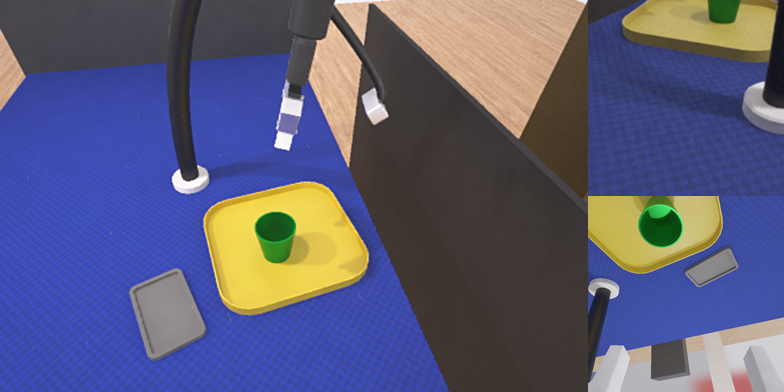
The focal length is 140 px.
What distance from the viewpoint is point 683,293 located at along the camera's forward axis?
0.579 m

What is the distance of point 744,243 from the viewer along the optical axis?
424 mm

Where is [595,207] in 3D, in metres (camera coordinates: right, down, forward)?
(-0.187, -0.181, 0.300)

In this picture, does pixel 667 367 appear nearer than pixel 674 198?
No

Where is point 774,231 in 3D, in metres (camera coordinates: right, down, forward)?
(0.249, -0.175, 0.408)

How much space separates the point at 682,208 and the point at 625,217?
12.8 centimetres

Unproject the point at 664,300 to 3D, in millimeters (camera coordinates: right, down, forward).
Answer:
(-91, 28, 601)

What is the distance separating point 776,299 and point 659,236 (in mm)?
666

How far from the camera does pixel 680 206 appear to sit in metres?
0.320

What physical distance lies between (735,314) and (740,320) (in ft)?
0.351

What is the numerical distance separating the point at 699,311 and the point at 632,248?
441 mm

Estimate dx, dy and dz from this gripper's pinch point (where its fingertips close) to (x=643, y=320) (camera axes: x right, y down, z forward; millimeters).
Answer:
(-210, 84, 595)

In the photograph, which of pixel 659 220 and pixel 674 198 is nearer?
pixel 674 198

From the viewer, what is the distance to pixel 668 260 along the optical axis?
0.430 metres

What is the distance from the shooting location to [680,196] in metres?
0.305

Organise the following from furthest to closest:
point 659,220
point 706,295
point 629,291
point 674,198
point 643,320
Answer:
point 643,320, point 706,295, point 629,291, point 659,220, point 674,198

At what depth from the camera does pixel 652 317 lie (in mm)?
699

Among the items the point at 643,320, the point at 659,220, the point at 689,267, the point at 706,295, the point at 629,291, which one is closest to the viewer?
the point at 659,220

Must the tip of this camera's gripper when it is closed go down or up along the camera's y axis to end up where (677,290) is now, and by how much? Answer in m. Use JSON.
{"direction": "up", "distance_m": 0.060}

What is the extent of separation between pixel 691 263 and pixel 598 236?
25.9 centimetres

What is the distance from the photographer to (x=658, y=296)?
570mm

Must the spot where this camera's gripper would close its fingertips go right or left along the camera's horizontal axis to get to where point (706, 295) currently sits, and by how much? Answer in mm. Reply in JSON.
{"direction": "right", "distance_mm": 86}

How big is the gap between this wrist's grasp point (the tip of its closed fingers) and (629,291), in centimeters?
46.4

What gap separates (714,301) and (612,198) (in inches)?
20.26

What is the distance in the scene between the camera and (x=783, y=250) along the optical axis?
0.466 metres

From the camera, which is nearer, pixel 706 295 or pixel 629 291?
pixel 629 291

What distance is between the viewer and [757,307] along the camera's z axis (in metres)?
0.761
